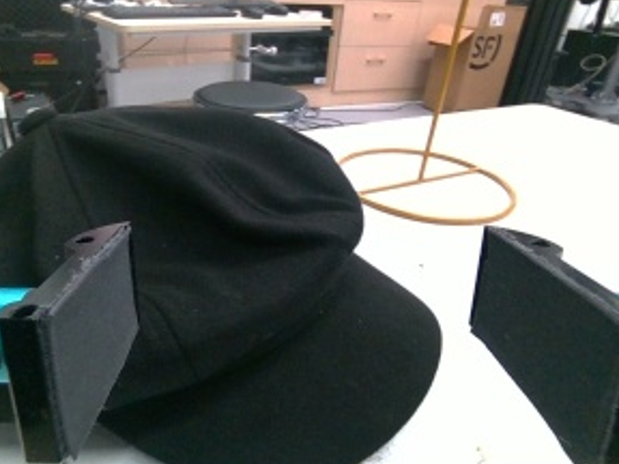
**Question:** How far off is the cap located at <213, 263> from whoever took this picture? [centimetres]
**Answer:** 20.1 cm

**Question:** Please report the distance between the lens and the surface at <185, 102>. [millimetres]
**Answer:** 1944 mm

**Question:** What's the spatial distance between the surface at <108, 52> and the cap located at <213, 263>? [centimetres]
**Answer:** 170.0 cm

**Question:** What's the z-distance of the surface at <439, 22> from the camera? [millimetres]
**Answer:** 3225 mm

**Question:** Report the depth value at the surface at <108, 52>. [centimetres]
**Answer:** 160.8 cm

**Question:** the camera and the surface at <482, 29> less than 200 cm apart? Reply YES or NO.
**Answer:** NO

